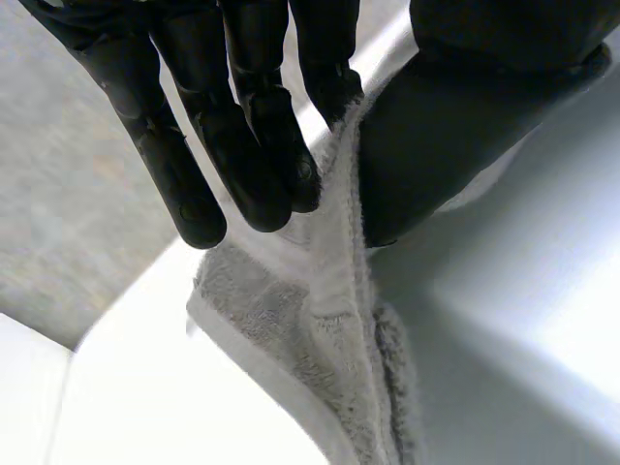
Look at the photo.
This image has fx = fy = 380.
Operator: How much more remote from the camera is point (127, 270) than point (51, 385), in inches? Round it. Number only.
Robot: 5
Operator: how far between point (32, 310) and point (285, 79)
(Unit: inches) Round it. Number only.
Robot: 21
Operator: What's the z-distance of point (56, 400) from the camera, in inches? Round it. Number only.
Robot: 19
